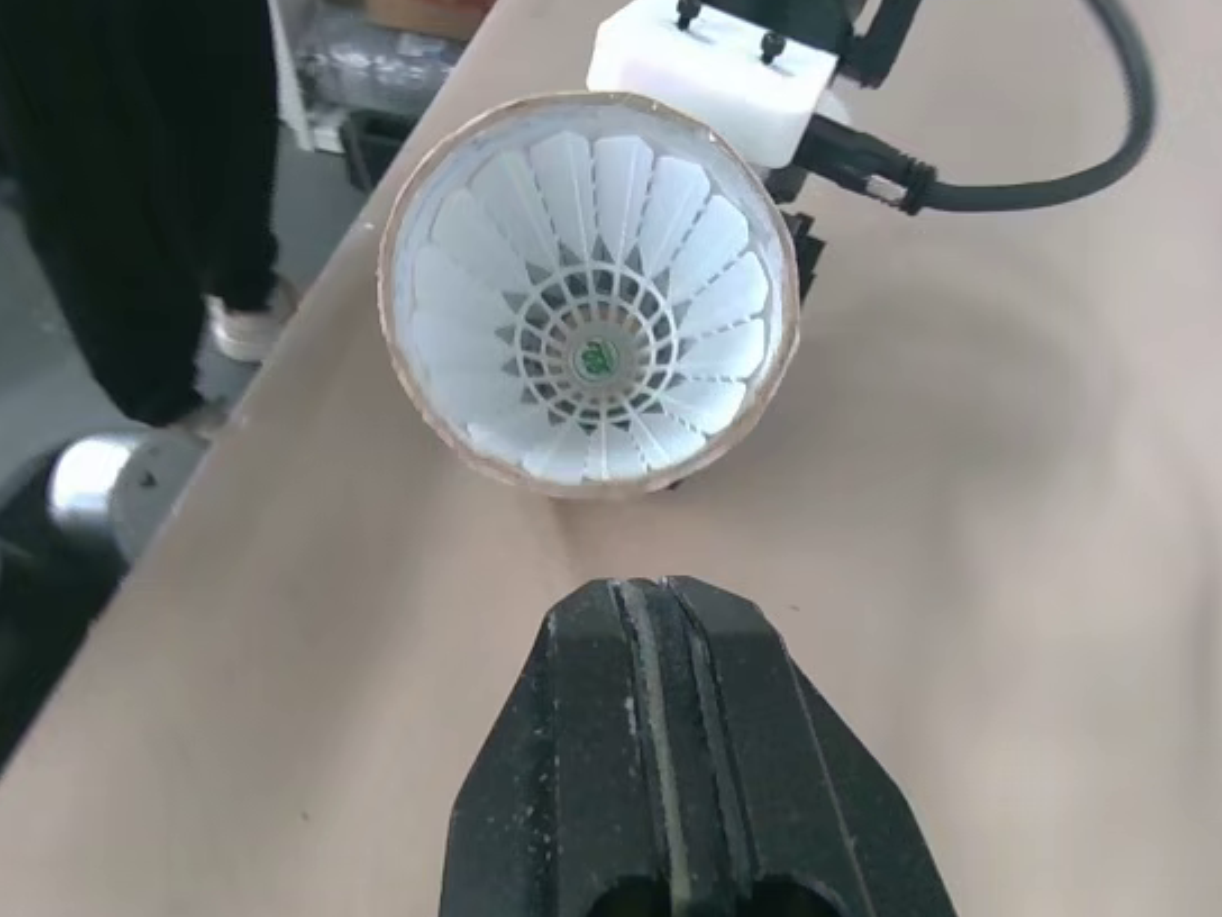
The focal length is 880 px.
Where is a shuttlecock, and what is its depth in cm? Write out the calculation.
Location: (589, 275)
Edges: (383, 311), (795, 277)
Size in the image = sqrt((795 - 383)^2 + (311 - 277)^2) = 413 px
Real size ≈ 8.3 cm
Distance = focal length * real size / size in the image = 880 * 8.3 / 413 = 17.7 cm
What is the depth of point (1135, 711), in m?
0.243
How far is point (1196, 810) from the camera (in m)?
0.230
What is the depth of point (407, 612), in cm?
26.1
